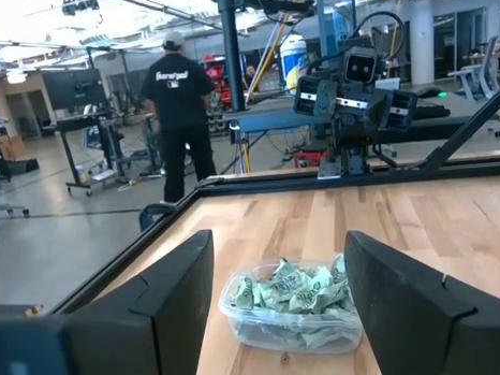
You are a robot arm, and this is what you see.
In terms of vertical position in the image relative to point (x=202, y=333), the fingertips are further up.
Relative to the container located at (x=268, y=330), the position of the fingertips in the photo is higher.
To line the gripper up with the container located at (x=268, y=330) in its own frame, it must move 6.4 in down.
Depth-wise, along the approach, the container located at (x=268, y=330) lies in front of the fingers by 5.6 in.
